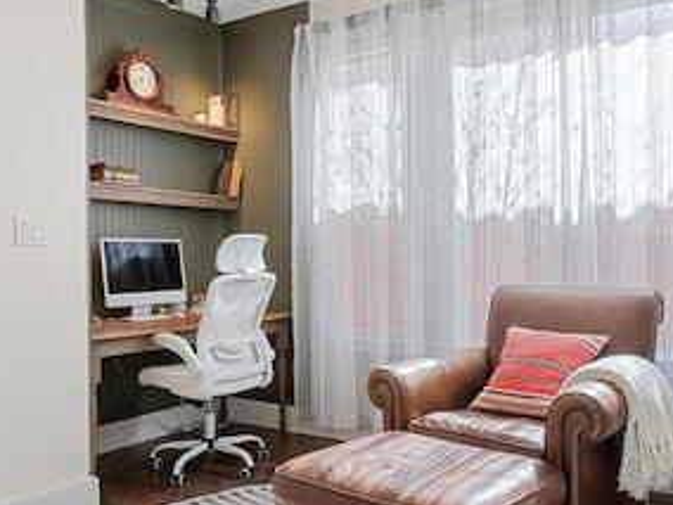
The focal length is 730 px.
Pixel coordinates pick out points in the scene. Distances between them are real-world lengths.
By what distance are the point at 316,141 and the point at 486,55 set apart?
3.83 ft

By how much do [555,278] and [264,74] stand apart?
236cm

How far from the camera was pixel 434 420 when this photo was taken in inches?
106

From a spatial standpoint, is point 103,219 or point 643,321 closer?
point 643,321

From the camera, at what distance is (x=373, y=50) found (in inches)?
163

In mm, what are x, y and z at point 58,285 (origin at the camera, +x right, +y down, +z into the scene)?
(-1181, 142, 3152)

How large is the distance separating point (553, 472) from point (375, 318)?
80.1 inches

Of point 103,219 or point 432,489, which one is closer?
point 432,489

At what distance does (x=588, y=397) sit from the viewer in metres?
2.18

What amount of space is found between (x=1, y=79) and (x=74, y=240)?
2.34 feet

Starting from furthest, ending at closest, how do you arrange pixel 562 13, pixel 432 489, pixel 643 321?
pixel 562 13 > pixel 643 321 > pixel 432 489

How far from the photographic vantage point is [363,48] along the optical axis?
13.7ft

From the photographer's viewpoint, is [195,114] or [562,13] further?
[195,114]

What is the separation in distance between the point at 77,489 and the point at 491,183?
241 centimetres

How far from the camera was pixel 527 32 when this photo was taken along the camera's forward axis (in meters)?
3.56

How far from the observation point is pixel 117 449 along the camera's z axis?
4276mm

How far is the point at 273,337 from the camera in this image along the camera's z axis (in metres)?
4.47

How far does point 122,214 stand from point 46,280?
1.29 meters

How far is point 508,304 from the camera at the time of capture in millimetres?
3214

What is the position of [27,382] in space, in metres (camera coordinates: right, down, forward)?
(-1.26, 0.53, 3.03)

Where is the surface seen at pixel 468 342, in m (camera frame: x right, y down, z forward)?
(0.70, 0.48, 3.80)

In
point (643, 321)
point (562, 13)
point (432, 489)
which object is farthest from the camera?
point (562, 13)

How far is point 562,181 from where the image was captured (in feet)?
11.3
